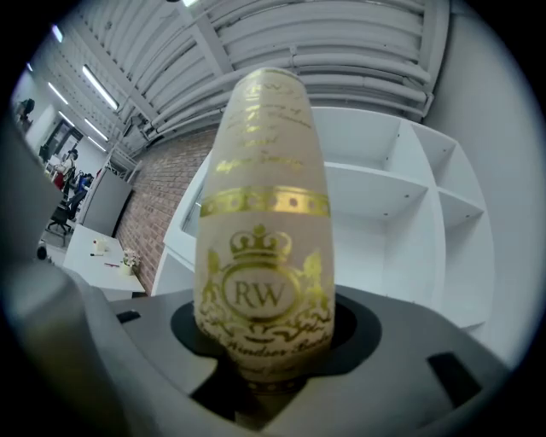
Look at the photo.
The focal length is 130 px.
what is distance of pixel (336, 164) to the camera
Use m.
0.283
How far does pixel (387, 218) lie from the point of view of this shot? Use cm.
37.8
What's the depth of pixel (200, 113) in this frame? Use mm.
1177
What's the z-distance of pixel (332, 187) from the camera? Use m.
0.351
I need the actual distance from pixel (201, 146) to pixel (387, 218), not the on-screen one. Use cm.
156.7
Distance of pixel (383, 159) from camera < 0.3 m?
No.
